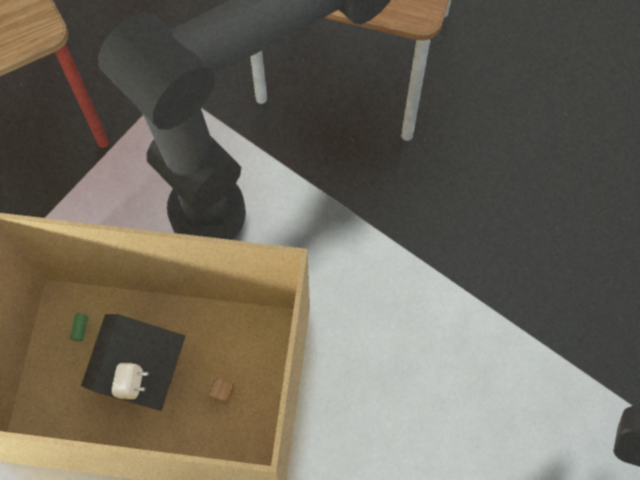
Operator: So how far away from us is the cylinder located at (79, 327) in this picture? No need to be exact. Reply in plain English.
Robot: About 1.3 meters.
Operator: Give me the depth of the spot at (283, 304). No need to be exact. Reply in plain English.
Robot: It's 1.3 meters away.
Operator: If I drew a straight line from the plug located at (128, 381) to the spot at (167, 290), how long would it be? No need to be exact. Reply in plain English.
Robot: Approximately 0.2 meters.
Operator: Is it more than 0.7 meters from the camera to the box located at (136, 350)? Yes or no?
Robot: Yes.
